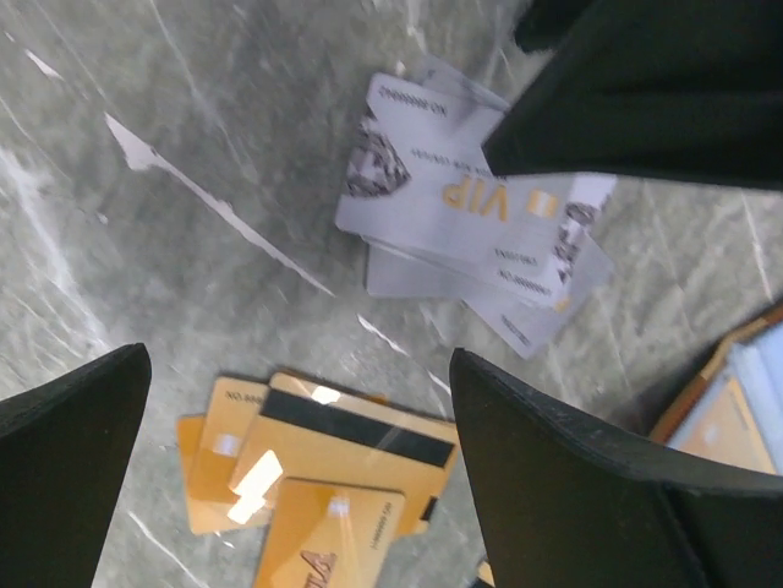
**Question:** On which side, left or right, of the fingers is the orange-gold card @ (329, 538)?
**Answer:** right

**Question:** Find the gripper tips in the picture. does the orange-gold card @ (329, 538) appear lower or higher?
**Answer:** lower

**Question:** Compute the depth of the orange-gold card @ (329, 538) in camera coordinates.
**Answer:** around 22.6 centimeters

